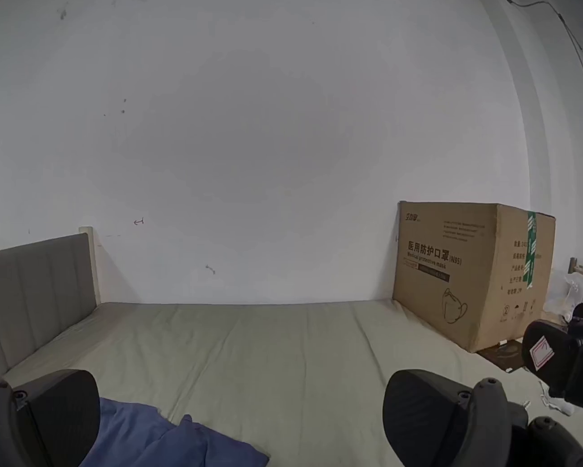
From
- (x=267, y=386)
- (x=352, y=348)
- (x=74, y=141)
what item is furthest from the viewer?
(x=74, y=141)

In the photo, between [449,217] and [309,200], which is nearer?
[449,217]

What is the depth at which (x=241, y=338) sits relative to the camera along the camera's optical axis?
2.667 feet

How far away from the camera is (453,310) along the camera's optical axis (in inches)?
33.29

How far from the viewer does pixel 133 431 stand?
33.5 centimetres

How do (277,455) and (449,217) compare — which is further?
(449,217)

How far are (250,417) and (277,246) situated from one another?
2.592ft

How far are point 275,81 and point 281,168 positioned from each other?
0.429m

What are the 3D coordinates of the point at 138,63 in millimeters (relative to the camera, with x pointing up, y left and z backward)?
(881, 706, -946)

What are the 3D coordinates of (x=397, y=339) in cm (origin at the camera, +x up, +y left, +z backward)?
(-36.6, -39.7, -83.5)

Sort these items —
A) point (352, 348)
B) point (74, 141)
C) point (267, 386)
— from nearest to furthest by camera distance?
point (267, 386)
point (352, 348)
point (74, 141)

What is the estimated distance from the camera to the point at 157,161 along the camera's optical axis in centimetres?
102.2

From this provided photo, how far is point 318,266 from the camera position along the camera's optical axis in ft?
3.976

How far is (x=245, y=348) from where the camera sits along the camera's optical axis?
29.53 inches

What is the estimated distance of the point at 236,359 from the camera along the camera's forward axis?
2.227ft

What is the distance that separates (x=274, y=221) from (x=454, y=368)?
91.1cm

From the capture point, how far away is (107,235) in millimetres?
999

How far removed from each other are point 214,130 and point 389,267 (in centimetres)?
109.0

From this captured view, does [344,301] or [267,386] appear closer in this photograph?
[267,386]

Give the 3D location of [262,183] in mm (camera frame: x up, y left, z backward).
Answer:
(223, 126, -1126)

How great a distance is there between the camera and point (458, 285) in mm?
836

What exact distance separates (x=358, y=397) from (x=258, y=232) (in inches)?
31.38

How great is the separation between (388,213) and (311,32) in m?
1.011
